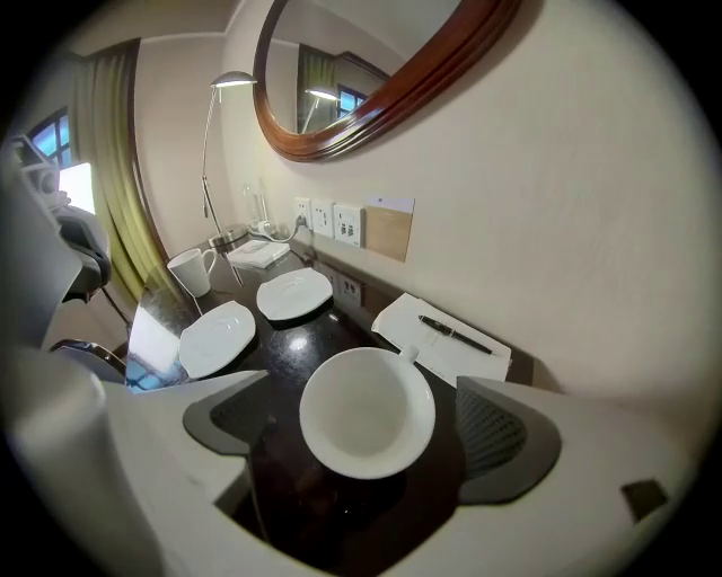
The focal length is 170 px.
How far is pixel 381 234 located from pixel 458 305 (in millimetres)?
196

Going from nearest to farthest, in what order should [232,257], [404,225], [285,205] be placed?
[404,225], [232,257], [285,205]

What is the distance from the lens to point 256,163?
21.57 inches

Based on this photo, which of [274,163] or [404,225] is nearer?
[404,225]

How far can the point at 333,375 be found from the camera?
0.10 metres

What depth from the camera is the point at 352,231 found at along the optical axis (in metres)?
0.37

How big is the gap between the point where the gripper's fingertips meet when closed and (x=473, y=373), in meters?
0.18

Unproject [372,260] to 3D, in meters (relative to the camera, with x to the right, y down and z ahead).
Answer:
(0.019, -0.066, 0.372)

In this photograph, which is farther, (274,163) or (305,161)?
(274,163)

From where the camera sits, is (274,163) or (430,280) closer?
(430,280)

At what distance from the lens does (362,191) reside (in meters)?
0.31

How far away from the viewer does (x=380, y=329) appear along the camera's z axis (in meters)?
0.25

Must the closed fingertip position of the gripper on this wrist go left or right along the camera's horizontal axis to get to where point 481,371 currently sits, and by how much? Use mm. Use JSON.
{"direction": "right", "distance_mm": 166}

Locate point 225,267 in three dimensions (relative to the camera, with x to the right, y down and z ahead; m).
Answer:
(-0.404, -0.067, 0.412)

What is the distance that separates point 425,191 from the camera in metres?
0.23

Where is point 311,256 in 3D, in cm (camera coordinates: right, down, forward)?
(-14.8, -9.7, 46.4)

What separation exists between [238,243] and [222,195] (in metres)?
0.84

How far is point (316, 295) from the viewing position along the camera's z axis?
0.30m

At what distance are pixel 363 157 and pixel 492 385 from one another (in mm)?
362

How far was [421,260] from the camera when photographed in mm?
293

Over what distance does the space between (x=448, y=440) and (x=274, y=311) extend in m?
0.30

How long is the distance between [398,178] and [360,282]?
21.3 cm

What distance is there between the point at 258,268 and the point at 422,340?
420 millimetres

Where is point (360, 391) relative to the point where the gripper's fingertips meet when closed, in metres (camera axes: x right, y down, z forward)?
(0.004, 0.014, -0.003)

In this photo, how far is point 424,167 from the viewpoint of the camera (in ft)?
0.70

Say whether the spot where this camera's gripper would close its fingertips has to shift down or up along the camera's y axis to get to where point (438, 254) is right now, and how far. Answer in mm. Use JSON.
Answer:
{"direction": "up", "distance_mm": 114}

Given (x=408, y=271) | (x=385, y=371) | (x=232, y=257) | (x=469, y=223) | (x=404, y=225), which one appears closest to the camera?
(x=385, y=371)
